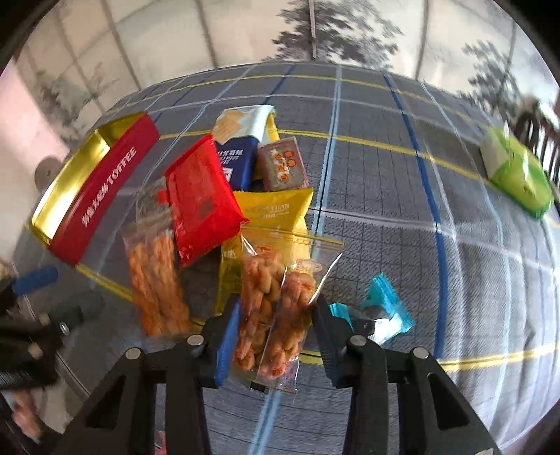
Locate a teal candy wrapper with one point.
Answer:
[382, 305]

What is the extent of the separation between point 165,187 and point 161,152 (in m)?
0.117

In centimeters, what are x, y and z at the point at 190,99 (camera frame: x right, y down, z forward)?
(-16.8, -28.0, 33.0)

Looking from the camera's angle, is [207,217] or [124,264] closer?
[207,217]

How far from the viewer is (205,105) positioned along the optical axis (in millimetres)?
300

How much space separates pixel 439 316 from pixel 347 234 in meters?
0.097

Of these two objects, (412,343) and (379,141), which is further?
(379,141)

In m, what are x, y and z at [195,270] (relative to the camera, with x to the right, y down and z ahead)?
(-0.062, 0.021, 0.157)

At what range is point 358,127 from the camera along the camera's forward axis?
0.736 ft

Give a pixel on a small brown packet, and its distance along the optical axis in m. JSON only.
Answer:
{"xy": [281, 162], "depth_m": 0.163}

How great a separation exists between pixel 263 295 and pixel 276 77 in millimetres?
416

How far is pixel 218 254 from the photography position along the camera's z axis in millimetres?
161

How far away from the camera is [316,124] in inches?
9.13

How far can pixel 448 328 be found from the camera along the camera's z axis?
0.111 meters

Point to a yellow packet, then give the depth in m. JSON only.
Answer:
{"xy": [273, 217], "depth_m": 0.143}

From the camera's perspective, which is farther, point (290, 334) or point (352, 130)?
point (352, 130)

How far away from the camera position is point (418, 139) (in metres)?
0.210

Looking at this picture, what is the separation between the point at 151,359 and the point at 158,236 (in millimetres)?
101

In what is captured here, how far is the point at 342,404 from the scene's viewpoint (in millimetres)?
103

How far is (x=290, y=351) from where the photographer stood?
0.320 ft
